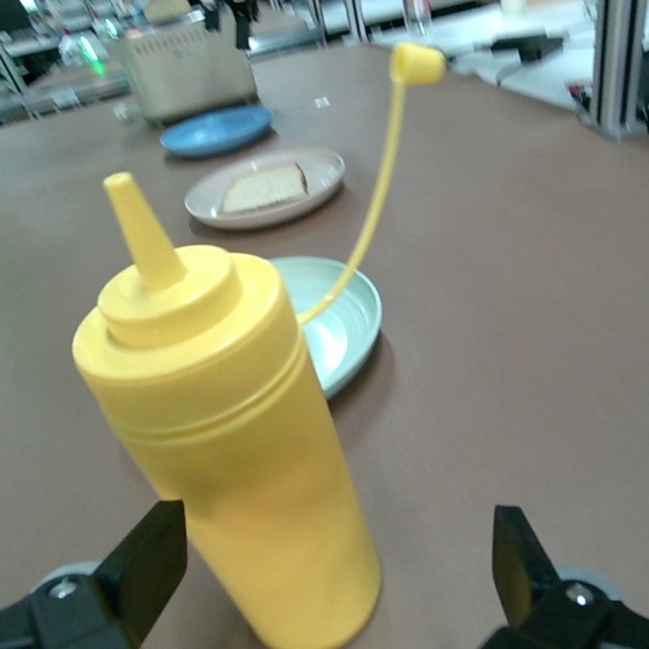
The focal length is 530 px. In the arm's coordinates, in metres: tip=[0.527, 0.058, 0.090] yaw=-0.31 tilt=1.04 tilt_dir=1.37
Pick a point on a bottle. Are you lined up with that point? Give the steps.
Bottle: pixel (191, 352)
Where the gripper would land if lowered straight down: (396, 641)
Gap right in the picture ~ -0.020 m
Gap up in the picture ~ 0.001 m
Picture right, in the arm's axes = (cos(yaw), sin(yaw)) = (cos(-0.31), sin(-0.31)) = (0.952, -0.305)
Picture up, in the arm's axes = (-sin(yaw), cos(yaw)) = (0.305, 0.952)
Move = gap right * picture right + gap up * picture up = -0.020 * (0.952, -0.305) + 0.001 * (0.305, 0.952) = (-0.019, 0.007) m
Target = tip + move = (0.527, 0.058) + (-0.019, 0.007) = (0.508, 0.065) m
Distance to move = sqrt((-0.019)**2 + 0.007**2) = 0.02025 m
Lined up (within 0.02 m)? 0.02025 >= 0.02, so no
